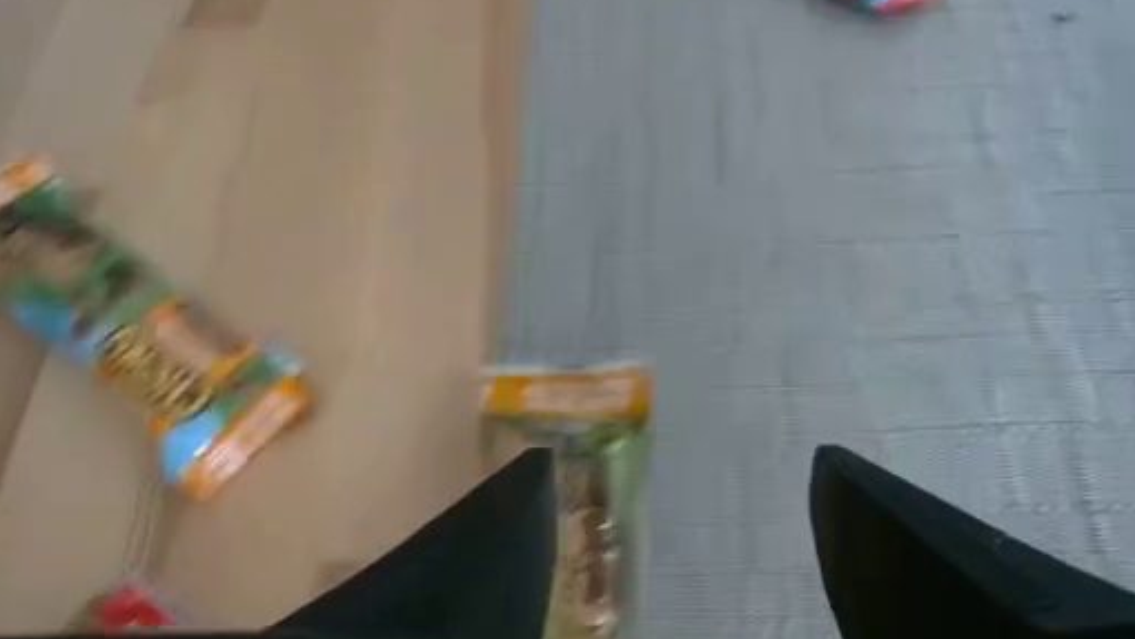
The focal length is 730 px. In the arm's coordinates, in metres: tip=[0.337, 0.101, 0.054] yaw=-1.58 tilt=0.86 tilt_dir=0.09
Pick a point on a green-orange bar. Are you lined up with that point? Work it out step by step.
Green-orange bar: pixel (586, 533)
Where the gripper would land if it went straight down: (696, 570)
Error right in the picture ≈ -0.023 m
Error up in the picture ≈ 0.006 m
Picture right, in the arm's axes = (cos(yaw), sin(yaw)) = (cos(-1.58), sin(-1.58)) = (-0.009, -1.000)
Picture up, in the arm's axes = (-sin(yaw), cos(yaw)) = (1.000, -0.009)
Move = error right × picture right + error up × picture up = -0.023 × (-0.009, -1.000) + 0.006 × (1.000, -0.009) = (0.006, 0.023) m
Goal = tip + move = (0.337, 0.101) + (0.006, 0.023) = (0.343, 0.124) m
Distance to move = √(0.006² + 0.023²) = 0.024 m
Lined up (within 0.02 m)? 0.024 ≥ 0.02, so no
